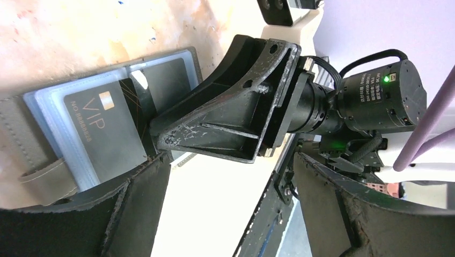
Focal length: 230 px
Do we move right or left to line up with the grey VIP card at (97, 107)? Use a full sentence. Aligning the TCP with the grey VIP card at (97, 107) requires a shift to the left.
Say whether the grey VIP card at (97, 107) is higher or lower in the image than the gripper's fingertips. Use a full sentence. In the image, the grey VIP card at (97, 107) appears higher than the gripper's fingertips.
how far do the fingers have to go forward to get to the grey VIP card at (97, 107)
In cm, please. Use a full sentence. Only counting the approach direction, the grey VIP card at (97, 107) is forward of the fingertip plane by 2.4cm.
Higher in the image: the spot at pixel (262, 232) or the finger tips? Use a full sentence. The finger tips are higher in the image.
